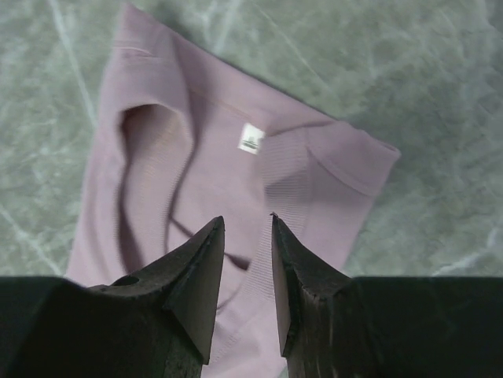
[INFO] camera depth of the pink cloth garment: 18.3cm
